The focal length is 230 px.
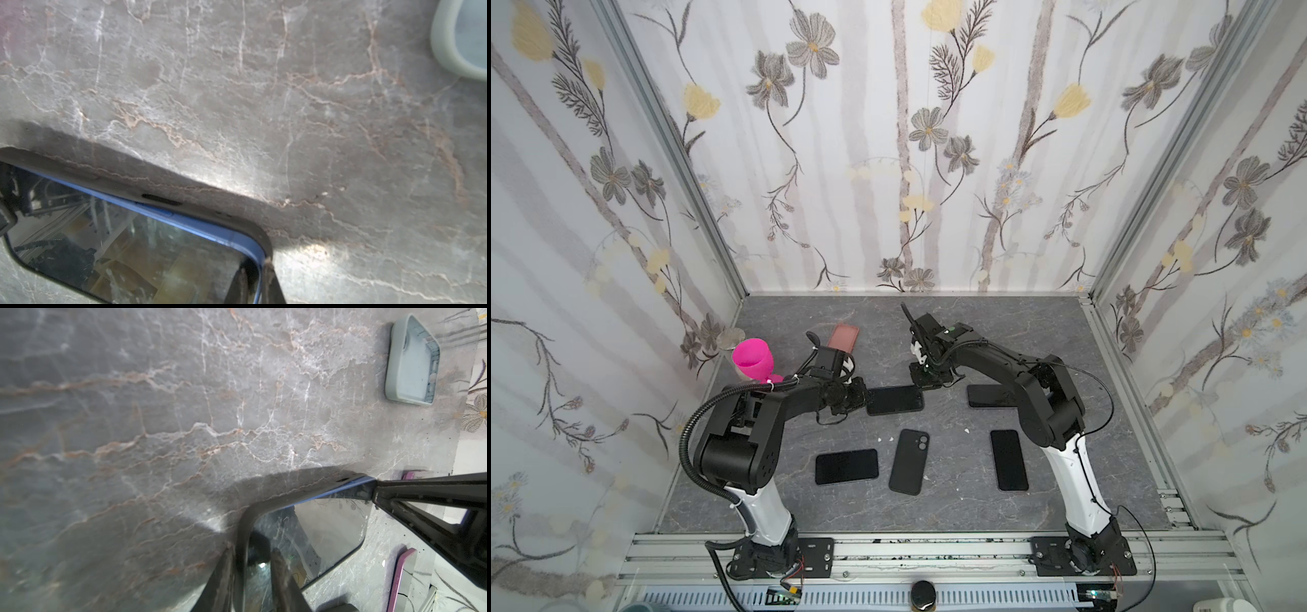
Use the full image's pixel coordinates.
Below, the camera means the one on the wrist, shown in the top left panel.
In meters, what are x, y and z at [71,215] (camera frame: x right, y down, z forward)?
(-0.085, 0.030, 0.121)

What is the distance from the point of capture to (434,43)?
0.223ft

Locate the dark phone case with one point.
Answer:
[114,183]

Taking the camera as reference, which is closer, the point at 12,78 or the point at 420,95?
the point at 420,95

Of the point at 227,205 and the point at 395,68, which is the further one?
the point at 227,205

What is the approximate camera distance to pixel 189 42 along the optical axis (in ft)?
0.30

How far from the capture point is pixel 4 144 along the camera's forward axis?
0.446 feet

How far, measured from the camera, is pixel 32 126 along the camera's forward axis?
0.13 metres

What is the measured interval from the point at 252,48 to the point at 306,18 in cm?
2.0

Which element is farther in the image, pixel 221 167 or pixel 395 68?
pixel 221 167

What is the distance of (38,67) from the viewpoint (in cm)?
11.4

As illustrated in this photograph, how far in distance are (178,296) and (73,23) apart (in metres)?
0.13

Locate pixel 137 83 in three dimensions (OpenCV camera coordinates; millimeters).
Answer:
(-45, -28, 102)

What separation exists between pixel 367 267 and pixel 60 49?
0.16 m

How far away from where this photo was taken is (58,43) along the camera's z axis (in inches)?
4.24

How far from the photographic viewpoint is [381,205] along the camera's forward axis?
88 mm

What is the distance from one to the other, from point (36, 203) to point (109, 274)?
5.0 cm

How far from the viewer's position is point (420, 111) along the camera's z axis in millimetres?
76
